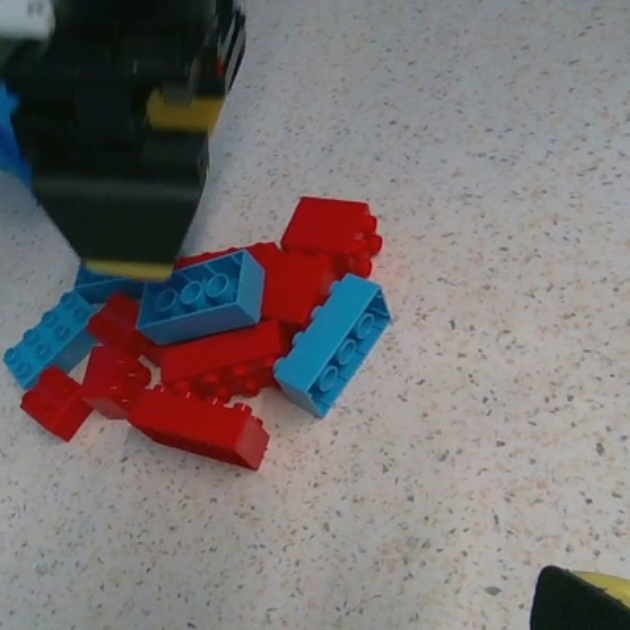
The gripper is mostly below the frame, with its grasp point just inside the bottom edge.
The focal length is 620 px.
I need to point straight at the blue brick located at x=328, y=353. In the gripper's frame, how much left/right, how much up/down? Go 4.0cm right and 4.6cm down.
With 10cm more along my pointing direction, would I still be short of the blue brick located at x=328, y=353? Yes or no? Yes.
